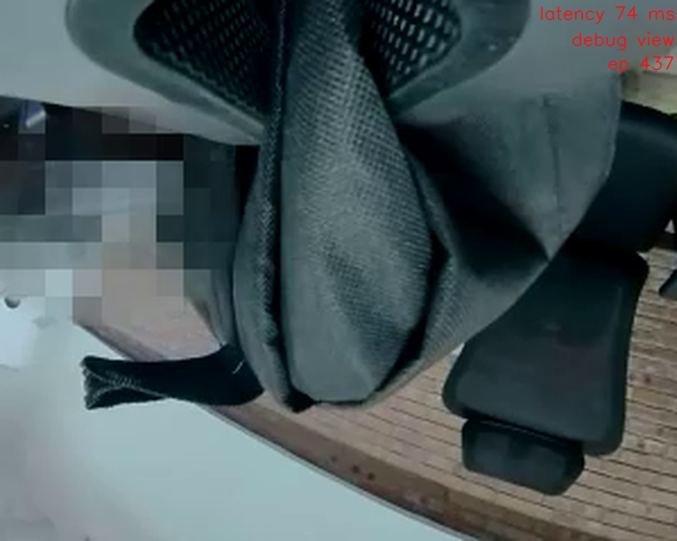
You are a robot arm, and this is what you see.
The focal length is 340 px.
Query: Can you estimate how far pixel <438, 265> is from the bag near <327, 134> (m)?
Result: 0.05
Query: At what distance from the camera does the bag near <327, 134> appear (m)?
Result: 0.09
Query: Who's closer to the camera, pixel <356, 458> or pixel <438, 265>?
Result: pixel <438, 265>
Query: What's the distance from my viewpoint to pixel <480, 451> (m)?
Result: 0.86
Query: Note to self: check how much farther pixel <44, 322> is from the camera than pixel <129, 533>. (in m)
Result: 1.21
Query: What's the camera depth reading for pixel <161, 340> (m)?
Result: 2.14
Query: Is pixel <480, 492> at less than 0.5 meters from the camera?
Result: no
